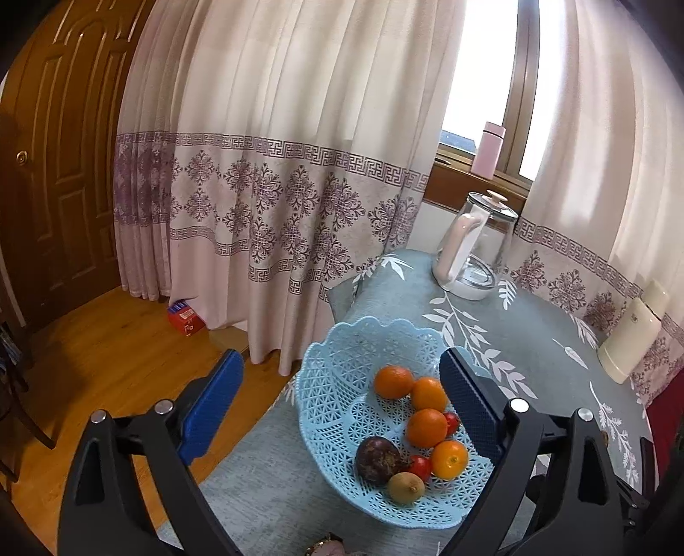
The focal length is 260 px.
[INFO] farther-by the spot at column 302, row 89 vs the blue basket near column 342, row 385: 0.328 m
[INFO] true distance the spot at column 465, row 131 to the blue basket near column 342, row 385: 0.822 m
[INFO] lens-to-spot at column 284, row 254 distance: 0.828 m
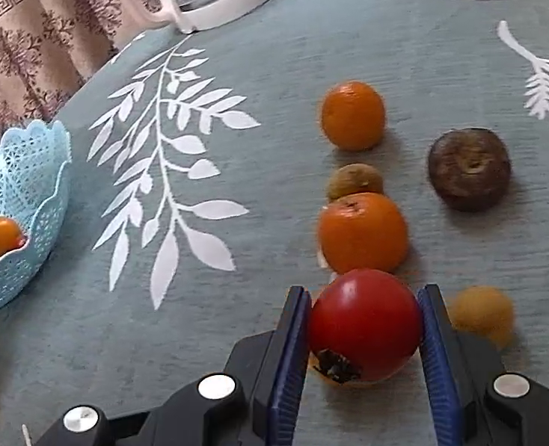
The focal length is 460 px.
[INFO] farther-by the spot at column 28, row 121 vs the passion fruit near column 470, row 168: 0.875 m
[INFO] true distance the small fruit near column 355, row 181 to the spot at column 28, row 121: 1.121 m
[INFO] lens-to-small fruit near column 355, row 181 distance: 0.217 m
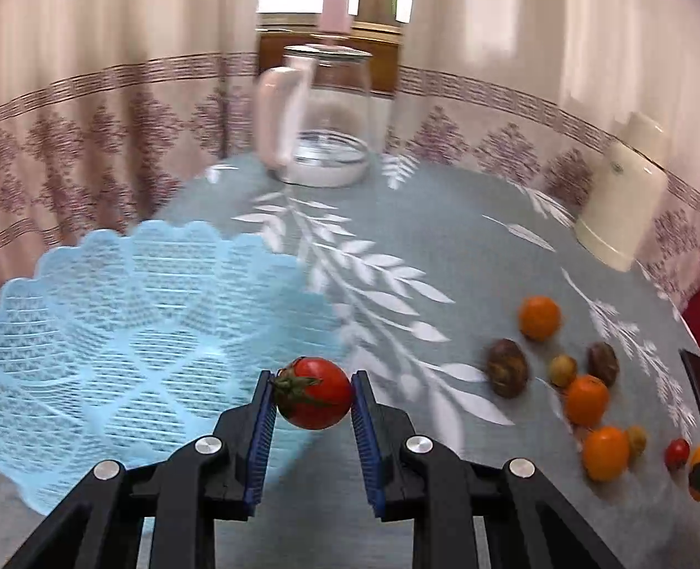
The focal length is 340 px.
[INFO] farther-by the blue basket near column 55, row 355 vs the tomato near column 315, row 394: 0.049 m
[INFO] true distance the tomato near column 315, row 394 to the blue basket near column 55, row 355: 0.182 m
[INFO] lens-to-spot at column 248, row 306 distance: 0.226 m
